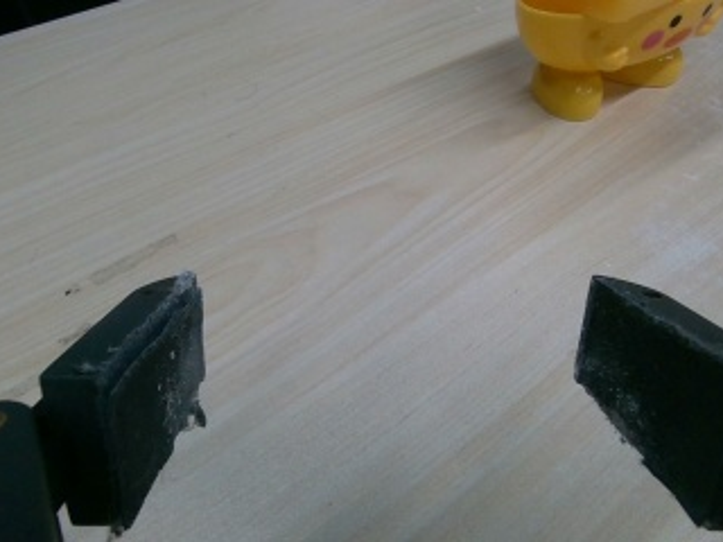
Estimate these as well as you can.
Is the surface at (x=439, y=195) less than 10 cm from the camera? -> no
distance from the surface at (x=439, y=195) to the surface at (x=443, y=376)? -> about 9.5 cm
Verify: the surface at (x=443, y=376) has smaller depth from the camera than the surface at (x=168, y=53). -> yes
